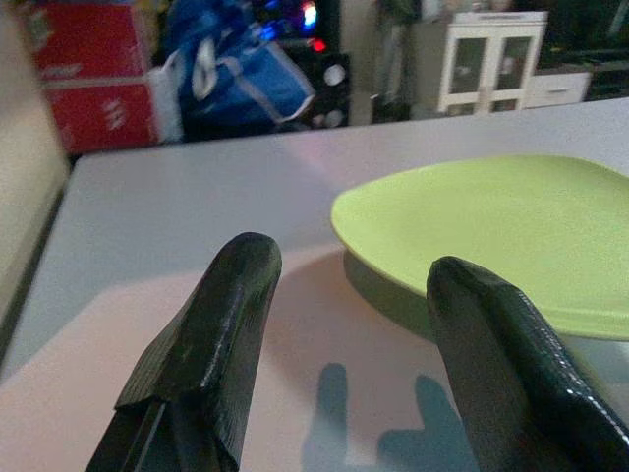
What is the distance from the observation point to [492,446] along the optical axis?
71 millimetres

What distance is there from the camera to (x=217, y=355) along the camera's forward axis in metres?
0.062

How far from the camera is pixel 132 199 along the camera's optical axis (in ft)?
1.490

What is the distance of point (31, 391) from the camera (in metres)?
0.214

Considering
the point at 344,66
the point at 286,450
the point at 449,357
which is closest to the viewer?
the point at 449,357

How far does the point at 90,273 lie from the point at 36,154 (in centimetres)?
28.2

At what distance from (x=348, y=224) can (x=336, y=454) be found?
0.148 meters

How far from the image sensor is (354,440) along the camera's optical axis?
0.184 m

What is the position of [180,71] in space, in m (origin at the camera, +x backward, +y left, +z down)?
(-0.714, 0.246, -0.298)

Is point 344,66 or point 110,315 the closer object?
point 110,315

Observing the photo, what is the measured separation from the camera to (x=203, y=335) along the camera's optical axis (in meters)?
0.064

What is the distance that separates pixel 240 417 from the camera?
0.073 metres

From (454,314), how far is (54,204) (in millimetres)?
580

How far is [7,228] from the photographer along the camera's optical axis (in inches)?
14.38

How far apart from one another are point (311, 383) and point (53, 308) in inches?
7.62

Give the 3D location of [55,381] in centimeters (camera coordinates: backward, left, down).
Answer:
(-22.0, 14.5, 7.9)

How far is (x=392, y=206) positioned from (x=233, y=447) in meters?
0.259

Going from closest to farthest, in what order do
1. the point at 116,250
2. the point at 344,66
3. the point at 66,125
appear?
the point at 116,250 → the point at 66,125 → the point at 344,66

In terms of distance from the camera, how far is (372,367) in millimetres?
223

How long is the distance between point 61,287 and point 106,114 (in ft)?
1.478

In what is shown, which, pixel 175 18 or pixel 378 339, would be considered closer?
pixel 378 339

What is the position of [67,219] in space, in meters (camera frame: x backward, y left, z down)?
(-0.407, 0.256, -0.018)

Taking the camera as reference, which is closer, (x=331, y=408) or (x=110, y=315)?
(x=331, y=408)
